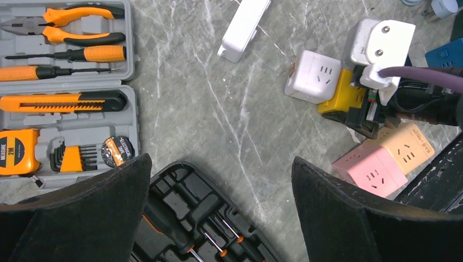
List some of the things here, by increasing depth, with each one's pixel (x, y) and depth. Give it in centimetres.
1. white cube: [313, 78], 30.5 cm
2. black screwdriver: [160, 216], 30.8 cm
3. pink cube: [371, 167], 31.0 cm
4. orange handled screwdriver: [22, 73], 31.6 cm
5. orange utility knife: [105, 101], 32.1 cm
6. gray plastic tool case: [90, 128], 32.6 cm
7. orange handled pliers: [47, 25], 32.7 cm
8. electrical tape roll: [116, 150], 32.7 cm
9. orange handled screwdriver: [104, 53], 32.8 cm
10. black plastic tool case: [195, 201], 33.0 cm

